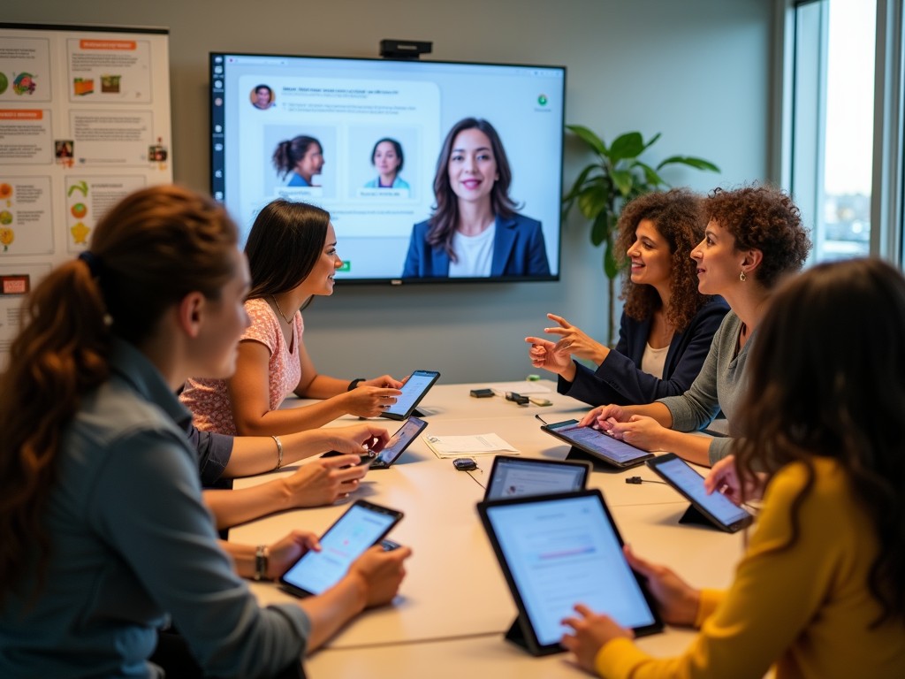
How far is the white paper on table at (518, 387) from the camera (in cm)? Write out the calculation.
Edge pixels: (490, 388), (551, 388)
True size ≈ 23.9 cm
Size in pixels = 551 − 490 = 61 px
Focal length ≈ 900 px
Distance = focal length × true size ÷ size in pixels = 900 × 23.9 ÷ 61 = 352.6 cm
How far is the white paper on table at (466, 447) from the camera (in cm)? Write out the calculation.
Edge pixels: (429, 448), (511, 445)
True size ≈ 23.4 cm
Size in pixels = √((511 − 429)² + (448 − 445)²) = 82 px
Distance = focal length × true size ÷ size in pixels = 900 × 23.4 ÷ 82 = 256.8 cm
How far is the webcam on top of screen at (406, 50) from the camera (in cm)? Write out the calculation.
Edge pixels: (379, 48), (431, 51)
True size ≈ 25.6 cm
Size in pixels = √((431 − 379)² + (51 − 48)²) = 52 px
Distance = focal length × true size ÷ size in pixels = 900 × 25.6 ÷ 52 = 443.1 cm
